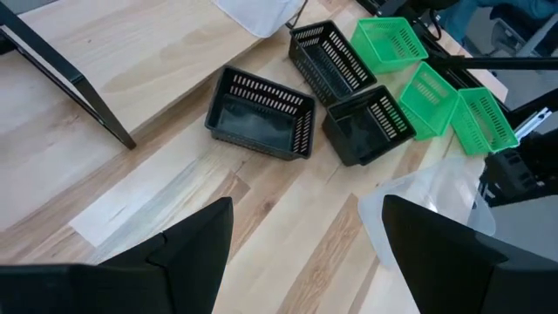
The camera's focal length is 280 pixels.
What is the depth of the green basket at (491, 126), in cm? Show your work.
True size ≈ 16.4 cm
Opposite edges: (463, 89), (494, 151)
Size in pixels = sqrt((494 - 463)^2 + (151 - 89)^2) = 69 px
Depth = focal length * true size / size in pixels = 280 * 16.4 / 69 = 66.6 cm
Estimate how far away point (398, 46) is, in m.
0.671
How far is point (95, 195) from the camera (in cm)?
34.6
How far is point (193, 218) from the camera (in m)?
0.084
